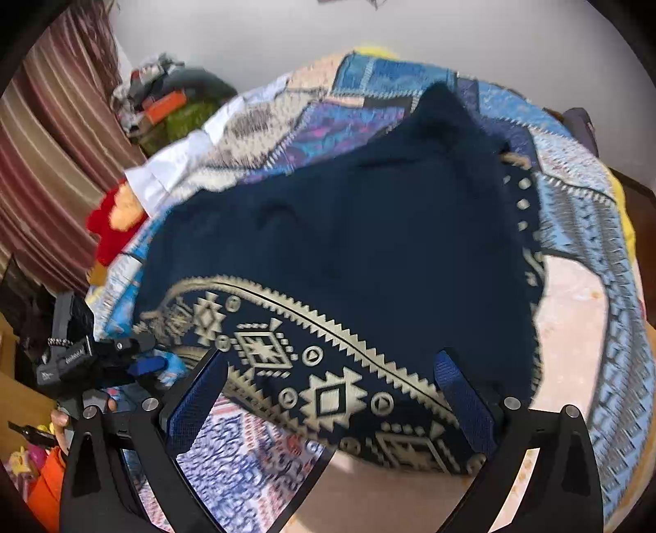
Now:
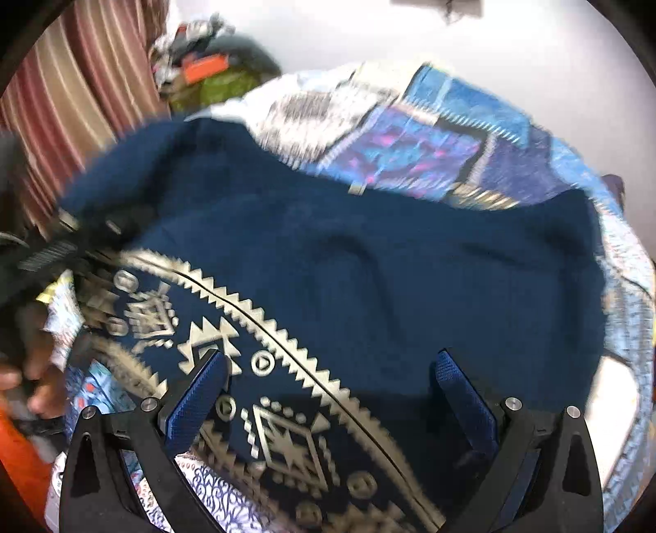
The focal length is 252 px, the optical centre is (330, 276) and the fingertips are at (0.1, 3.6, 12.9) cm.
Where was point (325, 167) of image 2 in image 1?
[270, 168]
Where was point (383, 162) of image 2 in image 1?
[318, 149]
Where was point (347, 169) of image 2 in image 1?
[288, 163]
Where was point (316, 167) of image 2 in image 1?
[263, 171]
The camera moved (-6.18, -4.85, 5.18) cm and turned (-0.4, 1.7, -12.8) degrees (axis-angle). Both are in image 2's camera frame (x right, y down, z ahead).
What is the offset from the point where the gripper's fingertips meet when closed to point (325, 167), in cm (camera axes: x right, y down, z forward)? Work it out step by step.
In image 1: (270, 168)
Lens distortion: too large to triangulate
Depth ≈ 31.6 cm
Right of the camera ≈ -0.6 cm
Down from the camera ≈ -14.6 cm
Offset = (right, down, depth) - fingertips = (-0.6, -14.6, 31.6) - (0.1, 3.6, 12.9) = (-0.7, -18.2, 18.7) cm
If I closed now, would that point be between the fingertips? no
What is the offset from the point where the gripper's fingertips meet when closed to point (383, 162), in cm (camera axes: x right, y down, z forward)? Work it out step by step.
In image 1: (318, 149)
Lens distortion: too large to triangulate
Depth ≈ 30.1 cm
Right of the camera ≈ 7.0 cm
Down from the camera ≈ -14.9 cm
Offset = (right, down, depth) - fingertips = (7.0, -14.9, 30.1) - (0.1, 3.6, 12.9) = (6.9, -18.5, 17.2) cm
If I closed now, would that point be between the fingertips? no
